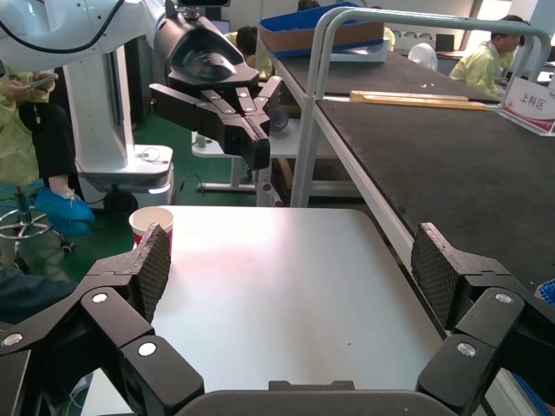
[request] What is the distance between the spot at pixel [551, 373] and the spot at pixel [221, 264], measured point to point? In metres, please. Number only.
[reply] 0.71
[request] distance from camera to the spot at pixel [469, 100]? In metres, please. Number only.
[reply] 1.20
[request] How far away does the spot at pixel [22, 231] sit from the point where this was shot? In metres, please. Number only.
[reply] 1.73
